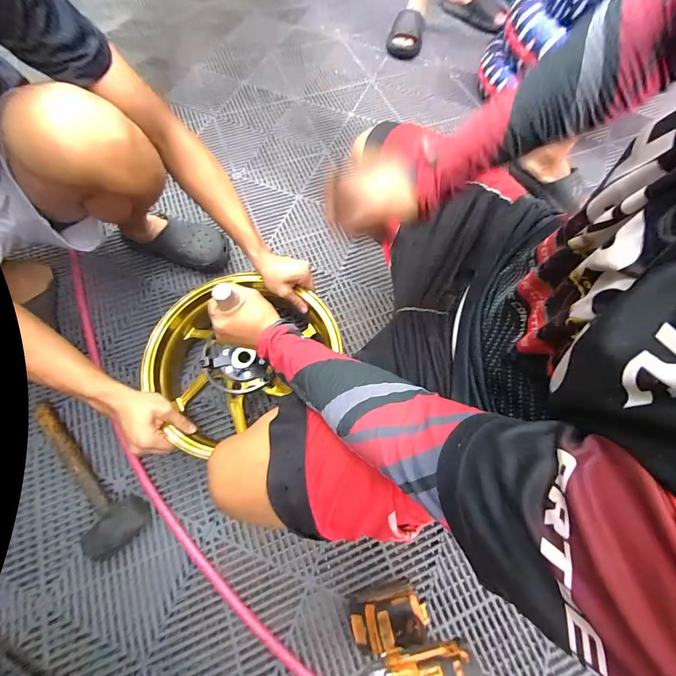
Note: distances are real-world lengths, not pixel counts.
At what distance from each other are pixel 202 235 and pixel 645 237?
2.615 feet

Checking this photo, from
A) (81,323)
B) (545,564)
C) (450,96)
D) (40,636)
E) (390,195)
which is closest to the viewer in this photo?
(545,564)

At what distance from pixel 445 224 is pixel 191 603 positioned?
0.728 m

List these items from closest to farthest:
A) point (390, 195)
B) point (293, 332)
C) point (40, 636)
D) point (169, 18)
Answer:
point (390, 195) → point (293, 332) → point (40, 636) → point (169, 18)

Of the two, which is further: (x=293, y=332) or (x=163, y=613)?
(x=163, y=613)

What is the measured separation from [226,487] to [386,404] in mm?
238

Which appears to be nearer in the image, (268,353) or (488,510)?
(488,510)

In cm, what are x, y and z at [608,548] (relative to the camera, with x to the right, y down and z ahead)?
(11.2, 8.7, 13.0)

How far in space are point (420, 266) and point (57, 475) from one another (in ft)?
2.484

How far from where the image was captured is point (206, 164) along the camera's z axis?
1.713 feet

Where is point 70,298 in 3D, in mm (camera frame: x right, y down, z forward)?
(-617, -91, 726)

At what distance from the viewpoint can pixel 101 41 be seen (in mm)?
399

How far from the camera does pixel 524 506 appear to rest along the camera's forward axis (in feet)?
0.542

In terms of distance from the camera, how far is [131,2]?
1233 mm

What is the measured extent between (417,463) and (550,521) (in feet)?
0.319

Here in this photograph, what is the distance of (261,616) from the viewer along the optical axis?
1.698 ft

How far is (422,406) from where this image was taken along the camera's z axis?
28.6 centimetres

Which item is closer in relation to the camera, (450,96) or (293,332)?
(293,332)

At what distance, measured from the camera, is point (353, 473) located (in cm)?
34.2

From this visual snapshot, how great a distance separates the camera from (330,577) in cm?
54.7

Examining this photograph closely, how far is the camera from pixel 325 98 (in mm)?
1042

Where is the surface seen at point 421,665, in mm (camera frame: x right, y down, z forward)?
(89, 348, 335)

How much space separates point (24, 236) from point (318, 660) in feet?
2.894
